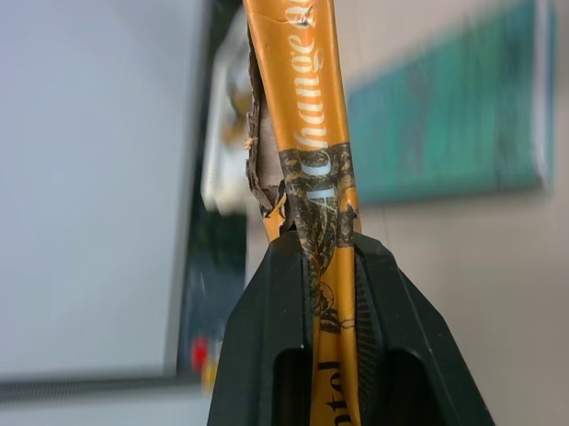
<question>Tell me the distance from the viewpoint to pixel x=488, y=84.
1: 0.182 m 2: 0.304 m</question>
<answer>2</answer>
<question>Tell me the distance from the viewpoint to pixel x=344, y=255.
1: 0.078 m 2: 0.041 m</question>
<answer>1</answer>
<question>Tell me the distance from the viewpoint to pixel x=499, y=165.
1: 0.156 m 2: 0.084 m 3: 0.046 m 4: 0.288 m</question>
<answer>4</answer>
